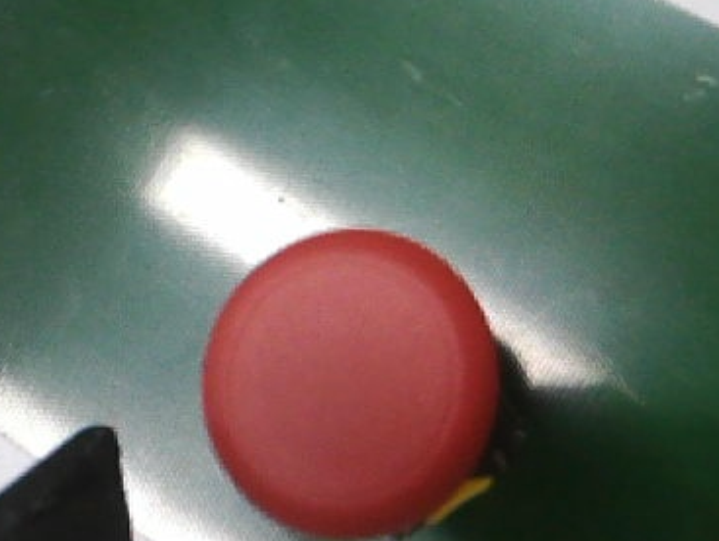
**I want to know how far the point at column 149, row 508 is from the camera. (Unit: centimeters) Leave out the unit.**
20.0

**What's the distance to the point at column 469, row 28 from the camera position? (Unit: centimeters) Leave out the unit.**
20.4

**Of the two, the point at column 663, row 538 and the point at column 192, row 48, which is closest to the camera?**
point at column 663, row 538

